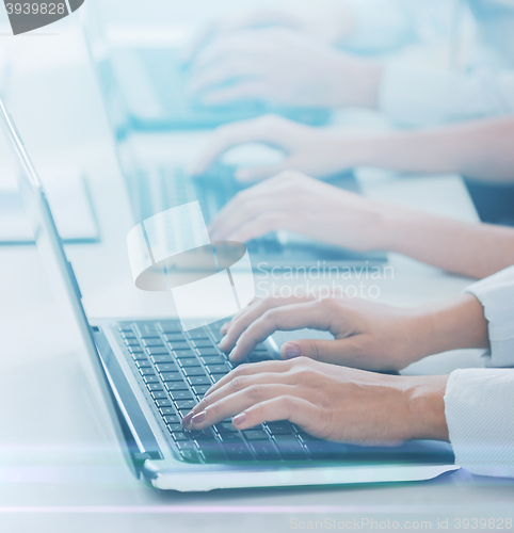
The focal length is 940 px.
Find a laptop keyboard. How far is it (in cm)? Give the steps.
Pixel: (187, 385)
Edge pixels: (116, 325), (306, 459)
Size in the image = sqrt((306 - 116)**2 + (459 - 325)**2) = 232 px
True size ~ 18.0 cm
Depth = focal length * true size / size in the image = 940 * 18.0 / 232 = 72.9 cm
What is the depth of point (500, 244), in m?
0.947
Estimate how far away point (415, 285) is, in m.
0.899
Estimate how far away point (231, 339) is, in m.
0.775
